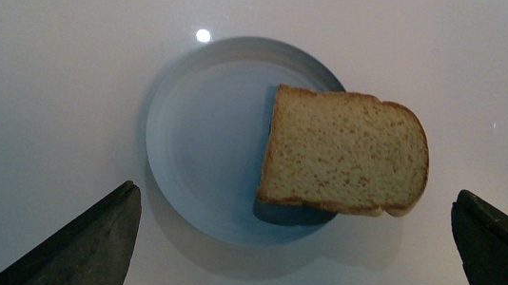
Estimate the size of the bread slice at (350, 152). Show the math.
True span: about 13.7 cm
Edge pixels: (269, 142), (428, 163)
Span in the image = sqrt((428 - 269)^2 + (163 - 142)^2) = 160 px
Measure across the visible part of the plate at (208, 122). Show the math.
True span: about 19.6 cm
Edge pixels: (234, 243), (251, 37)
Span in the image = sqrt((251 - 234)^2 + (243 - 37)^2) = 207 px
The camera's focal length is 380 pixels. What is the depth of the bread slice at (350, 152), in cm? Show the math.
Depth = focal length * true span / span in the image = 380 * 13.7 / 160 = 32.5 cm
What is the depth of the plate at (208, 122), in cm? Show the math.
Depth = focal length * true span / span in the image = 380 * 19.6 / 207 = 36.0 cm
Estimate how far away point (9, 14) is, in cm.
37.3
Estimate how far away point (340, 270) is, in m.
0.332
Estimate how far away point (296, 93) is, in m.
0.361
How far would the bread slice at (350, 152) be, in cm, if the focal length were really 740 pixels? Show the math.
Depth = focal length * true span / span in the image = 740 * 13.7 / 160 = 63.4 cm
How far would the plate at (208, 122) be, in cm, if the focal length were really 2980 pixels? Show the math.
Depth = focal length * true span / span in the image = 2980 * 19.6 / 207 = 282.2 cm
